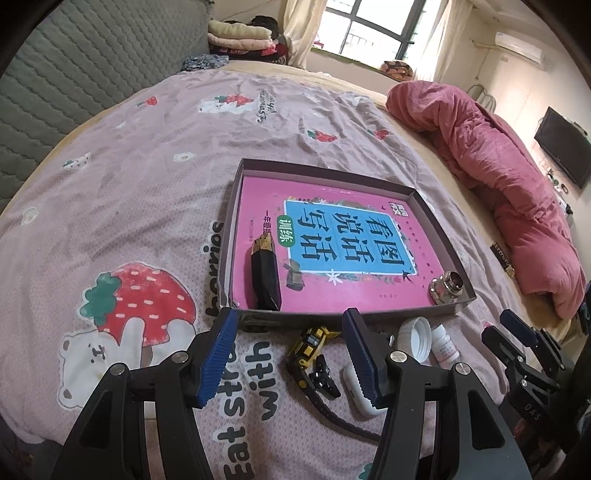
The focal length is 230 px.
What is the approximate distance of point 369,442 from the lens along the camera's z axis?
14.5 centimetres

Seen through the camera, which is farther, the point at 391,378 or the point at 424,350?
the point at 424,350

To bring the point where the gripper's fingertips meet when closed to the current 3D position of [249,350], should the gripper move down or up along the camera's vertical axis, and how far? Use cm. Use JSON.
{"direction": "down", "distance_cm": 4.8}

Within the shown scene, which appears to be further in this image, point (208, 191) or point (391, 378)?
point (208, 191)

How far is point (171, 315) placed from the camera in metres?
0.17

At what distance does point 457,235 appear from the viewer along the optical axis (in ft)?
1.23

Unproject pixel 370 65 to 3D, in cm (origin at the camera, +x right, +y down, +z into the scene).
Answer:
(99.5, -236.8, 201.6)

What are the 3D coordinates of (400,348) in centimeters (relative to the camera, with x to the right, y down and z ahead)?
(10.9, 9.6, 19.6)

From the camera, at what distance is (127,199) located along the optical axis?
234mm

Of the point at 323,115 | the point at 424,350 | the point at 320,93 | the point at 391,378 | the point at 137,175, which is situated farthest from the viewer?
the point at 320,93

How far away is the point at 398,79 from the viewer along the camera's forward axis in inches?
81.27

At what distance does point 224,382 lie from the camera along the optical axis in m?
0.15

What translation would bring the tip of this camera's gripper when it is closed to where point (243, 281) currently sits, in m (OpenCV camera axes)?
(-0.046, -0.008, 0.082)

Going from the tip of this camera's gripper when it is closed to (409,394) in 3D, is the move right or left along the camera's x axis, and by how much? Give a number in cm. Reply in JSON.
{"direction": "right", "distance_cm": 3.7}

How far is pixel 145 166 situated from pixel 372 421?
431 millimetres

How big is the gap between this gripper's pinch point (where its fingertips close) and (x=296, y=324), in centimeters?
6.5

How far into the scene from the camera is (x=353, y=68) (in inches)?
81.59

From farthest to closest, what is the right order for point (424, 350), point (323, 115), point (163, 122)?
point (323, 115), point (163, 122), point (424, 350)

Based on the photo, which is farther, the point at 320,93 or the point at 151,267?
the point at 320,93

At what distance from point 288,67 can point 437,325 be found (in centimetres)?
174.9

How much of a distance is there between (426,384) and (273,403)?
5.37 inches

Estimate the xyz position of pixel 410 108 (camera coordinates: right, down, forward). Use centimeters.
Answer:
(52.8, -64.8, 76.3)

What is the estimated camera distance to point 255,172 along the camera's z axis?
1.040 ft

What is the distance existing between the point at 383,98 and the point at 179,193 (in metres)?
1.63

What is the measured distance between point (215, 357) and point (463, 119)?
101.2cm

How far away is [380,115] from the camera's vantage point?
0.64 meters

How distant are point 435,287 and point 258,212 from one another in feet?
0.80
